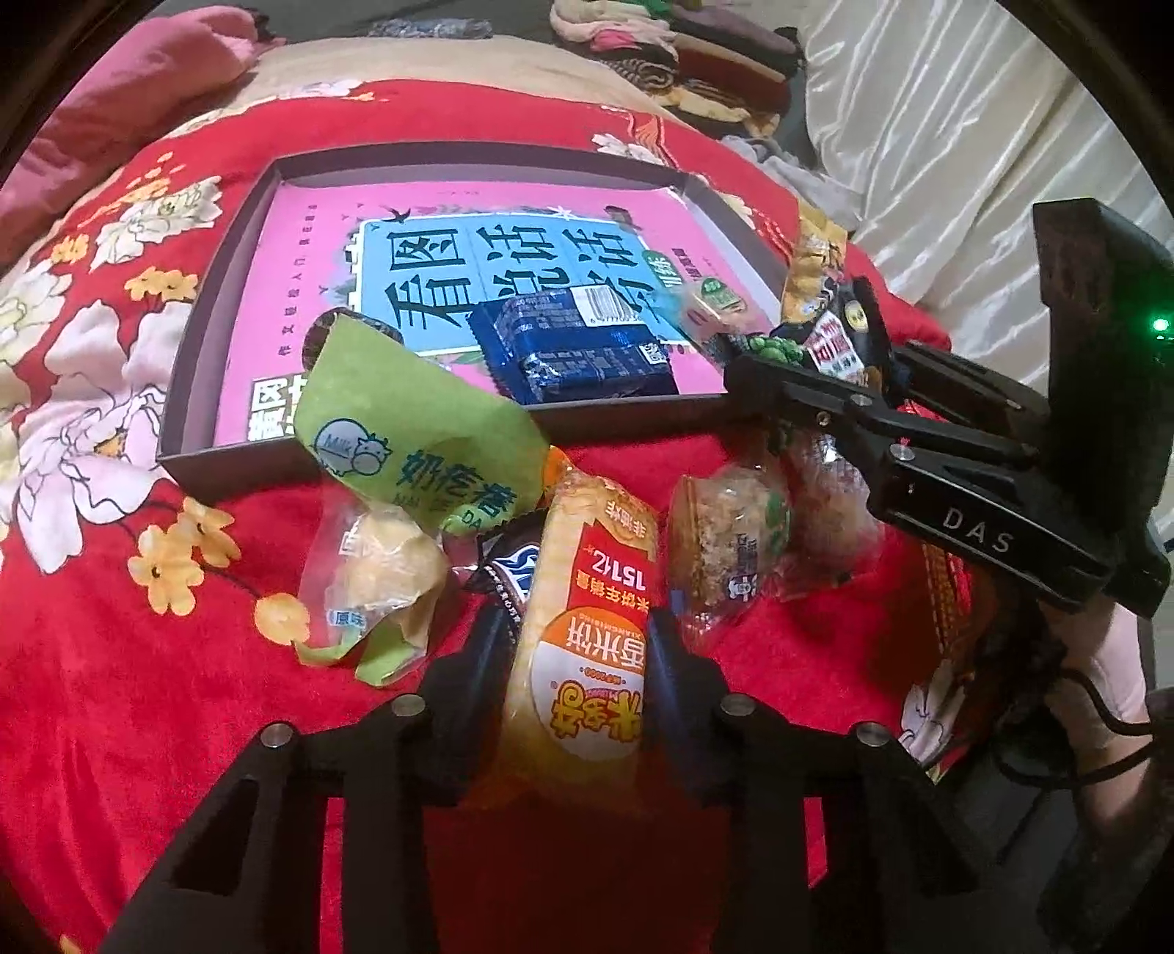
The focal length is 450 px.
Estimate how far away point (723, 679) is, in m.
0.09
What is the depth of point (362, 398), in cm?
9.5
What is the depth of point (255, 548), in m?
0.11
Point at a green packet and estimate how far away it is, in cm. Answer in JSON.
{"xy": [413, 439], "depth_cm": 10.6}
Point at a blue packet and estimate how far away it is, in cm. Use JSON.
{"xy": [569, 343], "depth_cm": 15.3}
